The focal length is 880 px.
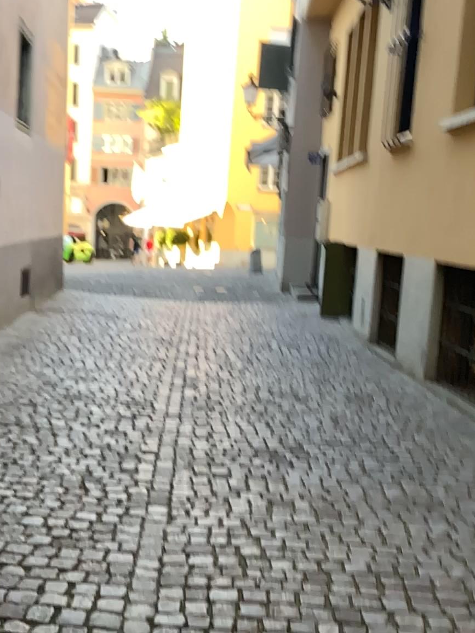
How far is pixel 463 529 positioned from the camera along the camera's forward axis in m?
3.97

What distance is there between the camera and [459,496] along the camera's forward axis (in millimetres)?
4447

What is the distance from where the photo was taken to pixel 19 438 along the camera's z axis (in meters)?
4.62

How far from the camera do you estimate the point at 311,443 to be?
4936 mm

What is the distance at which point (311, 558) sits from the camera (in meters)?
3.45

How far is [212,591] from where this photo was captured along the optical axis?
10.2ft

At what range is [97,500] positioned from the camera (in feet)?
12.8
